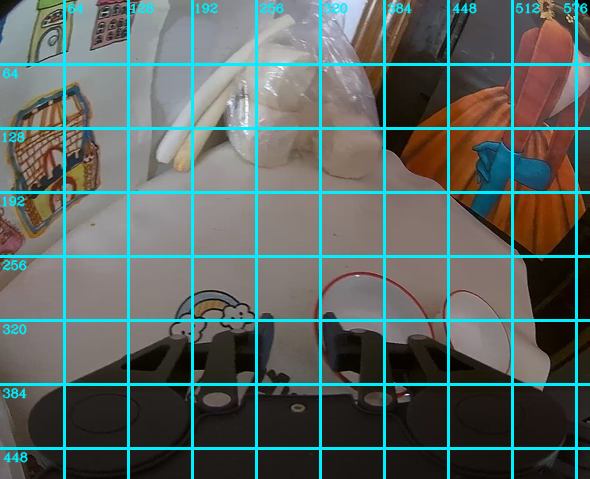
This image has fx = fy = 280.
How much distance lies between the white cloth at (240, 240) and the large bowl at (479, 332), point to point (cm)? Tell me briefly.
The distance is about 23.5 centimeters.

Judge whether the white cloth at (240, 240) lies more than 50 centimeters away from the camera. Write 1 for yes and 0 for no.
0

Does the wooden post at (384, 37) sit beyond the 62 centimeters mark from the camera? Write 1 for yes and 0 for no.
0

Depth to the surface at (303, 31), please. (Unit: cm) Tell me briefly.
22.9 centimeters or so.

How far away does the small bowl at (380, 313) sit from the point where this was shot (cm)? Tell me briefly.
I'd say 18.6 centimeters.

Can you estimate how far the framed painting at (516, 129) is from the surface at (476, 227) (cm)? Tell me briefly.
37.9 centimeters or so.

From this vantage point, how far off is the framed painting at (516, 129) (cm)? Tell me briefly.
Somewhere near 48.4 centimeters.

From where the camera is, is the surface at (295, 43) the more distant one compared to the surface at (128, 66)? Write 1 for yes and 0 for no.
1

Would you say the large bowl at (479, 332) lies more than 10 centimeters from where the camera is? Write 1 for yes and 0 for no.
1

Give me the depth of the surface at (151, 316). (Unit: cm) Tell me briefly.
About 16.1 centimeters.

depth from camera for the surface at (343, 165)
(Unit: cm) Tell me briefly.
Depth: 33.3 centimeters.

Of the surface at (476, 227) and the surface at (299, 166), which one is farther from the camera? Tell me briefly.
My answer is the surface at (476, 227).

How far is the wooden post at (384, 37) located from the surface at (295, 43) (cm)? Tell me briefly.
22.6 centimeters or so.

